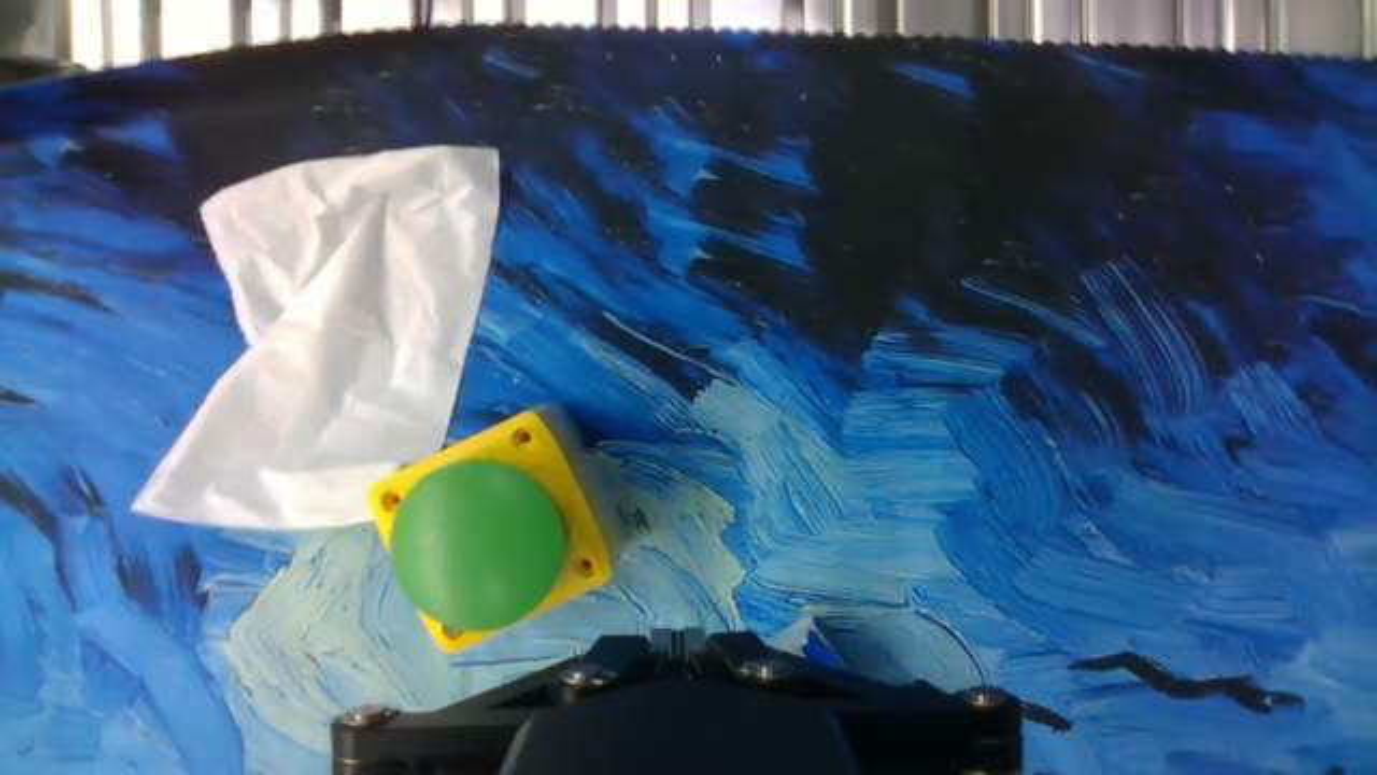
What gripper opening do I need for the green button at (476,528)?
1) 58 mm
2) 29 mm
1
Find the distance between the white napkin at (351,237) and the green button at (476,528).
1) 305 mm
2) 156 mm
2
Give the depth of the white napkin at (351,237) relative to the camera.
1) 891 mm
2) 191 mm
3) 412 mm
3
